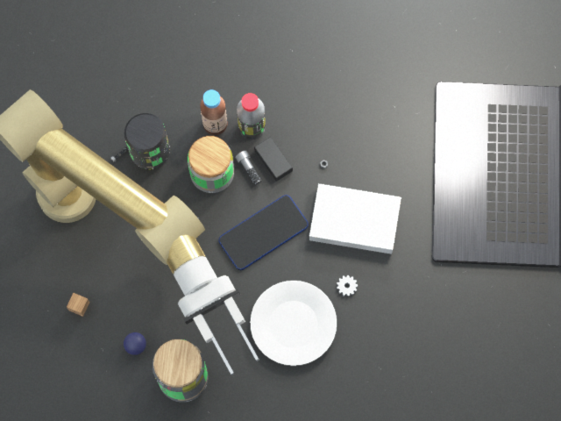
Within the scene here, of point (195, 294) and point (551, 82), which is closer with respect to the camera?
point (195, 294)

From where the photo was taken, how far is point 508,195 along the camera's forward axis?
110.73 inches

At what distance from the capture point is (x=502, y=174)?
2.824 meters

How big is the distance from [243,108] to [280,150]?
0.126 m

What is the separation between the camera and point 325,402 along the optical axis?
272.2 centimetres

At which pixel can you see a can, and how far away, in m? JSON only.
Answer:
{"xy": [146, 141], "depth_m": 2.744}

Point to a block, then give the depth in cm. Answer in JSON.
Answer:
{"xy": [273, 159], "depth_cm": 282.4}

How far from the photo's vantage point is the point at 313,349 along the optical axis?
2736mm

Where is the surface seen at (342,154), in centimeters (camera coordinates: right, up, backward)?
(11.4, 10.3, -285.0)

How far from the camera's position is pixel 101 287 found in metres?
2.783

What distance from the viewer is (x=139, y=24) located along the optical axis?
9.598 ft

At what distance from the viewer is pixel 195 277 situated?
2.589m

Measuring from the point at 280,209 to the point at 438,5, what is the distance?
0.505 m

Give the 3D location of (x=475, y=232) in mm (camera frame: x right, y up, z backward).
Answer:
(354, -41, -2794)

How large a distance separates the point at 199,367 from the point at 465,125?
68.8cm

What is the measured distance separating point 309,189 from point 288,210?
0.059 metres

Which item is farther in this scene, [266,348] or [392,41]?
[392,41]

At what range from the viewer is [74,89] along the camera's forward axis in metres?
2.889
